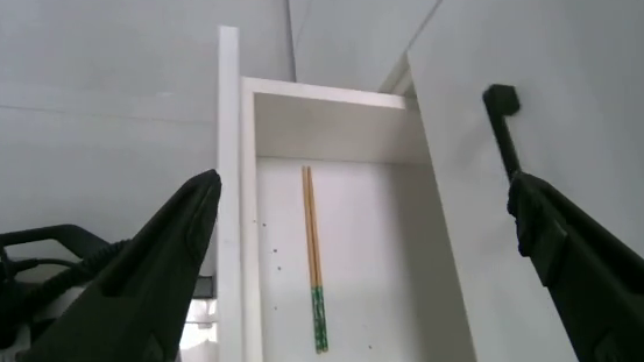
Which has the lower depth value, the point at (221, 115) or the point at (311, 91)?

The point at (221, 115).

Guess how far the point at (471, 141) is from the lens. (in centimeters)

32.0 centimeters.

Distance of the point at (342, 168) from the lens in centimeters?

52.5 centimeters.

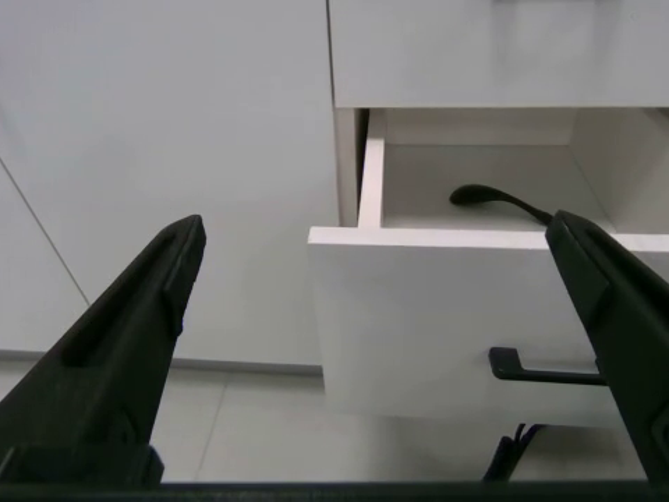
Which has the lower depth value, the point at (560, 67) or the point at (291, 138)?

The point at (560, 67).

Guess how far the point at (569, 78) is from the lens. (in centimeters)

41.3 centimeters.

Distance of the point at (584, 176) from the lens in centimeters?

64.2 centimeters.

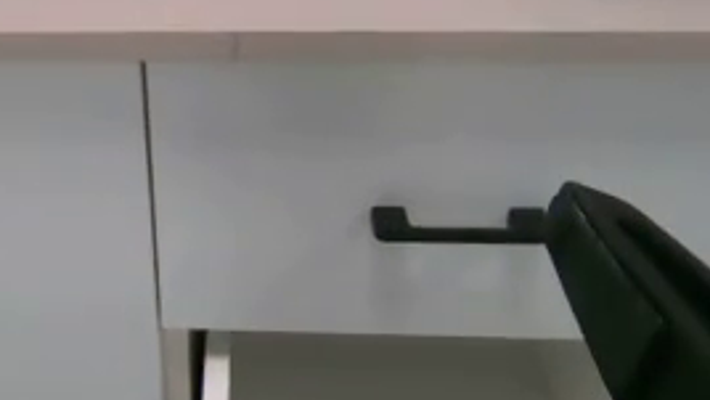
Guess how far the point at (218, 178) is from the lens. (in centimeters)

52.7 centimeters.

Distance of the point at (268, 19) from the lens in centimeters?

46.9 centimeters.

